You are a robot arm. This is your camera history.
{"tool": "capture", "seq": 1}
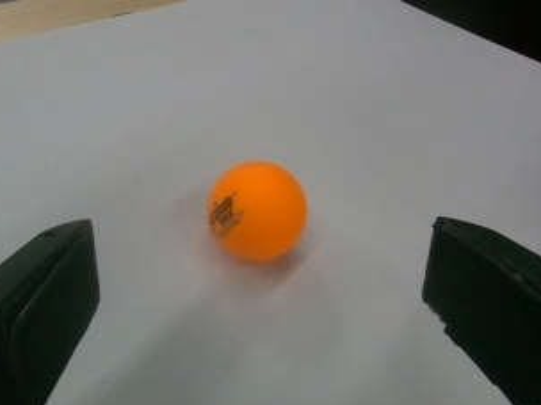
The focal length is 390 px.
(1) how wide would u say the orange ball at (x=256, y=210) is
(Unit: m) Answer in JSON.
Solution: {"estimate_m": 0.038}
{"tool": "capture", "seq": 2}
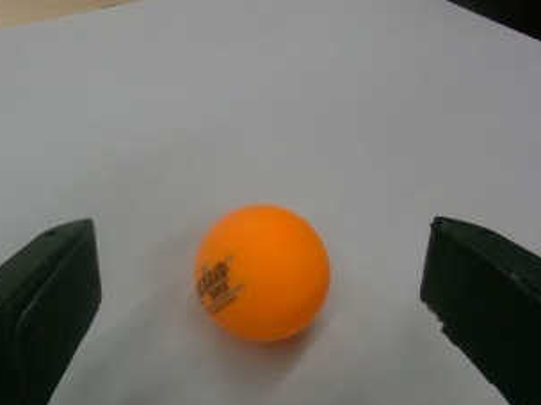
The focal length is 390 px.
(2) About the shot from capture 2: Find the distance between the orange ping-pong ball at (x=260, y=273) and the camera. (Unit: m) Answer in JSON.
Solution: {"estimate_m": 0.098}
